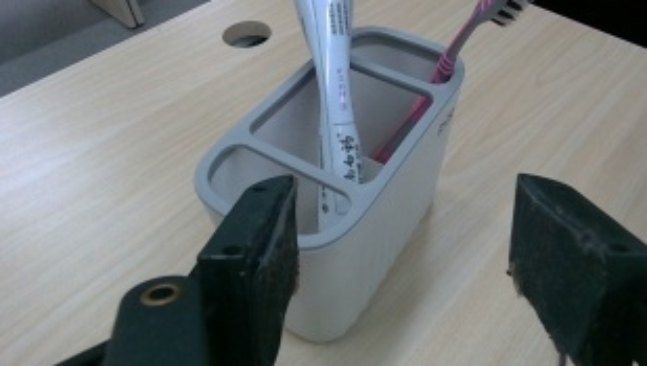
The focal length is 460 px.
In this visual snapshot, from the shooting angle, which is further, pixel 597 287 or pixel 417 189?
pixel 417 189

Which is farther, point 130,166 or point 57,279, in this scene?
point 130,166

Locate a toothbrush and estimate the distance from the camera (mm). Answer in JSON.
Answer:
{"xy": [493, 3], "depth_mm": 197}

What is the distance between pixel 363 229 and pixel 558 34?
38.3cm

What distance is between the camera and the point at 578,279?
0.07m

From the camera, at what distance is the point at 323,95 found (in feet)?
0.72

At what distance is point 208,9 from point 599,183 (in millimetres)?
432

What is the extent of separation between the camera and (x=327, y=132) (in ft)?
0.73

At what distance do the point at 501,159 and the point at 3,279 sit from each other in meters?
0.35

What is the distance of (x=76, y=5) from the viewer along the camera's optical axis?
178.8cm

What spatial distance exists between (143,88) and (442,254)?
30.5 centimetres

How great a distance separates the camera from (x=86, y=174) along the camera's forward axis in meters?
0.36

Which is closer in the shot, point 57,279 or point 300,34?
point 57,279

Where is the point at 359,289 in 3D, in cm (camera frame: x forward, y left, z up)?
(23.9, -1.9, -5.6)

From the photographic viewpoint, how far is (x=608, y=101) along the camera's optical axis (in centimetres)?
38.0

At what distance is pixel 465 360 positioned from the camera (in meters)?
0.25

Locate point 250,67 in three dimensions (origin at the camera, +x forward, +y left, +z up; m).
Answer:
(0.441, 0.069, 0.110)

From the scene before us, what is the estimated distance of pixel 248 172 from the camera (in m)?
0.22
